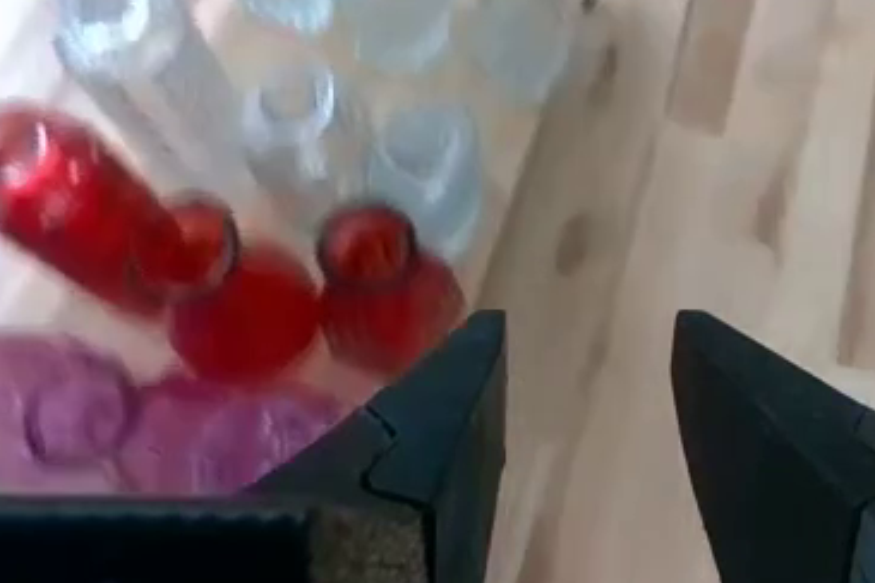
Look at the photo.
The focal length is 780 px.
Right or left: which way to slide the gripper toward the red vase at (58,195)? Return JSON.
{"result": "left"}
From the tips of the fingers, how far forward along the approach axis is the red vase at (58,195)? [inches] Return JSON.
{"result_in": 6.7}
